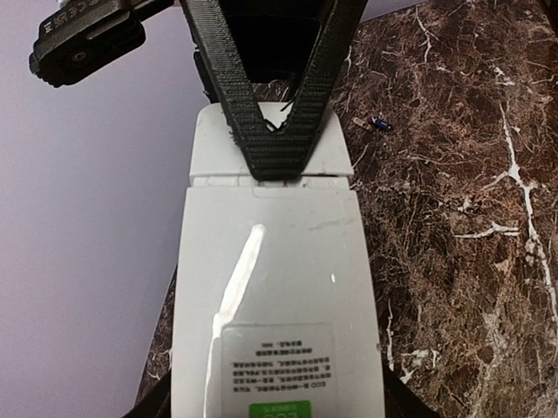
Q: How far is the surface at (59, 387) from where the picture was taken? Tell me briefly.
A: The camera is separated from the surface at (59, 387) by 43.1 centimeters.
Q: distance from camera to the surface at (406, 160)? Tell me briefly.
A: The camera sees the surface at (406, 160) at a depth of 35.0 centimeters.
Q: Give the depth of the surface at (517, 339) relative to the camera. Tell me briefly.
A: Relative to the camera, the surface at (517, 339) sits at a depth of 18.4 centimeters.
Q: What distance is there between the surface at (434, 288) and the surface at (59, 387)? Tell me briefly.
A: From the surface at (434, 288) to the surface at (59, 387) it is 68.7 centimeters.
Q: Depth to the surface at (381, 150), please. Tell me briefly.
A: From the lens, the surface at (381, 150) is about 38.3 centimeters away.
